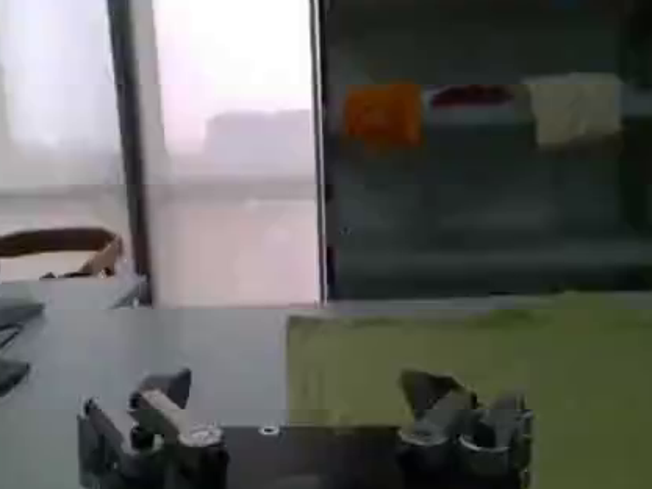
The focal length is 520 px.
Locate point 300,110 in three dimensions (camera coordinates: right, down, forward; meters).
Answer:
(-0.091, -0.461, 1.783)

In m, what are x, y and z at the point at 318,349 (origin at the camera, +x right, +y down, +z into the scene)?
(-0.011, 0.121, 0.595)

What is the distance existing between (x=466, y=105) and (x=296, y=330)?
0.873m

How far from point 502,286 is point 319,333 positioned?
1.175 meters

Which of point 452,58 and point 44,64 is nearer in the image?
point 452,58

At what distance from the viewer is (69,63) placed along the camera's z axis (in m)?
1.790

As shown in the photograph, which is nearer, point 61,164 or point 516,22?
point 516,22

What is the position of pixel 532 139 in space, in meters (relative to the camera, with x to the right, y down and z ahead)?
(0.614, -0.315, 1.637)

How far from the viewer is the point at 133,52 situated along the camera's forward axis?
5.823 ft

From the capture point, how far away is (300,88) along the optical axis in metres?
1.768

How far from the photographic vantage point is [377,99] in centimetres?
123.0

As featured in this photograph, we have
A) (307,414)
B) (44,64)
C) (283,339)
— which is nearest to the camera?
(307,414)

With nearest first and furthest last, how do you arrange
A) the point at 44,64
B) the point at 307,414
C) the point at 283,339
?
the point at 307,414, the point at 283,339, the point at 44,64

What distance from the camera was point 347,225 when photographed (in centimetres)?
166.2

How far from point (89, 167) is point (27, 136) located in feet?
0.876

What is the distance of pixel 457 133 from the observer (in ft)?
5.333

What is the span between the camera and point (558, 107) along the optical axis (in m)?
1.262

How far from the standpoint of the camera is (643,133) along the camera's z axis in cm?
160.4

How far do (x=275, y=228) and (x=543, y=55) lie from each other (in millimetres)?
1000

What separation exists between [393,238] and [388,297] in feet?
0.783

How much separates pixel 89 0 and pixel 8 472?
183.4 centimetres

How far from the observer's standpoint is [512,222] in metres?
1.681

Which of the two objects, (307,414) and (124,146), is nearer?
(307,414)
